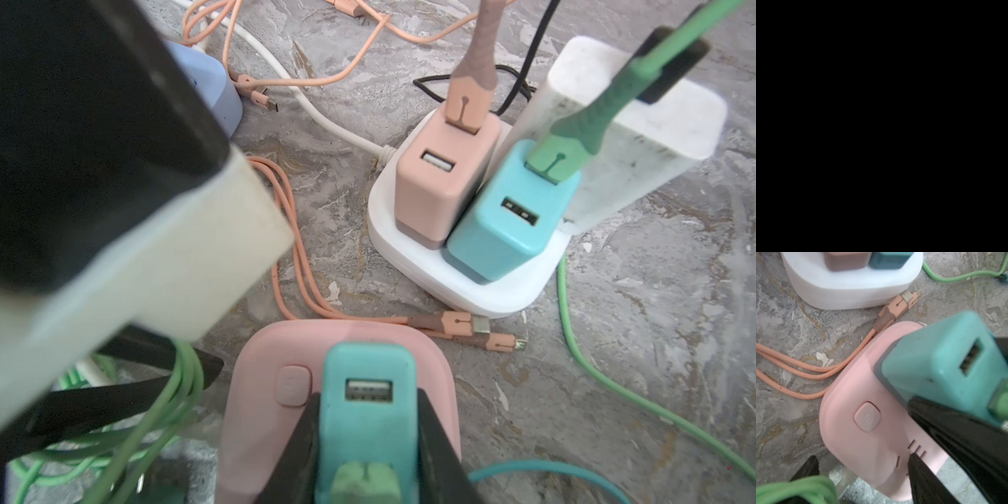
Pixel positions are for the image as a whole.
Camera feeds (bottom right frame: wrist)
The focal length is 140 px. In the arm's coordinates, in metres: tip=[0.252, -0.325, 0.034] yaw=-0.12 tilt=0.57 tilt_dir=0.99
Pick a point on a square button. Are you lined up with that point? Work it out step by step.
Square button: pixel (866, 416)
Spot straight below the gripper: (861, 462)
Gap right in the image ≈ 0.000 m
Gap up in the image ≈ 0.030 m
Image right, in the arm's axes = (cos(yaw), sin(yaw)) = (cos(-0.12), sin(-0.12)) = (0.993, -0.120)
Image up, in the arm's axes = (-sin(yaw), cos(yaw)) = (0.120, 0.993)
Move = gap right × image right + gap up × image up = 0.000 × (0.993, -0.120) + 0.030 × (0.120, 0.993) = (0.004, 0.030) m
New position = tip + move = (0.252, -0.325) + (0.004, 0.030) = (0.256, -0.295) m
Length of the move = √(0.004² + 0.030²) = 0.030 m
Lined up (within 0.02 m)? 0.030 ≥ 0.02, so no
